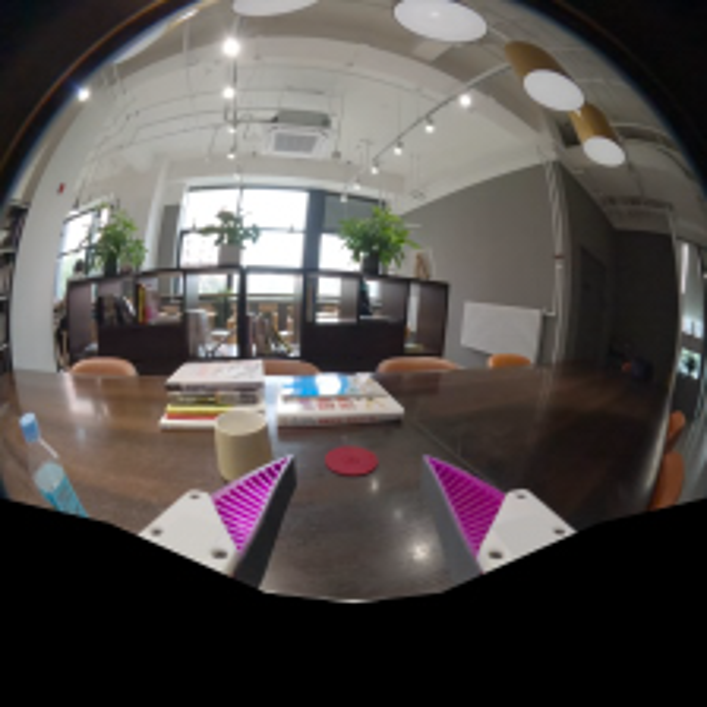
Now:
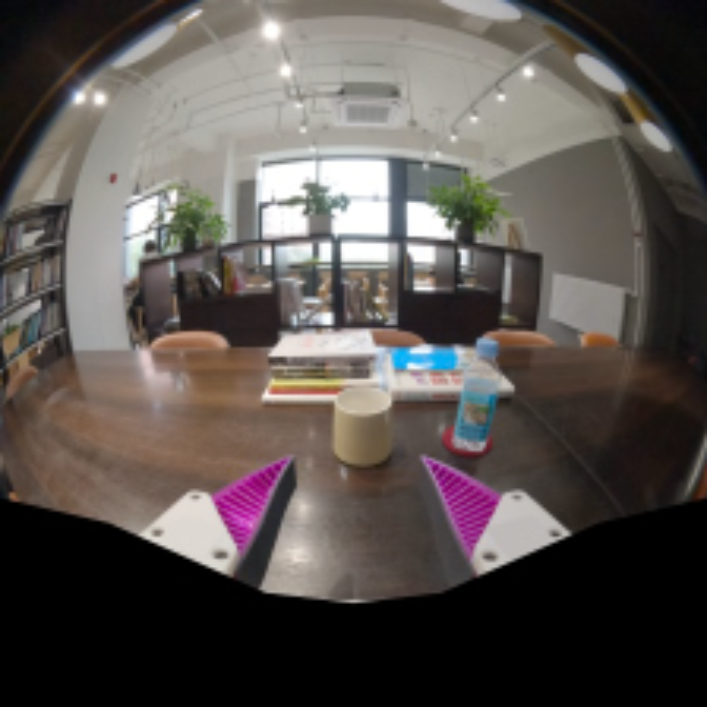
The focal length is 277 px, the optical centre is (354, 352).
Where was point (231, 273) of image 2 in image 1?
[145, 301]
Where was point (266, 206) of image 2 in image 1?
[187, 233]
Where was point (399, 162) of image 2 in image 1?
[318, 194]
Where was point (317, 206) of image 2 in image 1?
[229, 236]
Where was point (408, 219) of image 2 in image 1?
[322, 251]
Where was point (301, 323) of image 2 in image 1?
[207, 354]
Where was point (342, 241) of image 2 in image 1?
[249, 273]
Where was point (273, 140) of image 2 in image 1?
[202, 165]
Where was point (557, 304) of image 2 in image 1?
[468, 331]
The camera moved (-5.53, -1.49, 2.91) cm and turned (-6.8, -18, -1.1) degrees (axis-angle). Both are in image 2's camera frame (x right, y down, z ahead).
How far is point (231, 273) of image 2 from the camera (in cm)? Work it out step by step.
In image 1: (145, 301)
Lens distortion: too large to triangulate
Depth by eye ≈ 159.6 cm
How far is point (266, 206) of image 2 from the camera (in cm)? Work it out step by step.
In image 1: (187, 233)
Lens distortion: too large to triangulate
Depth by eye ≈ 539.4 cm
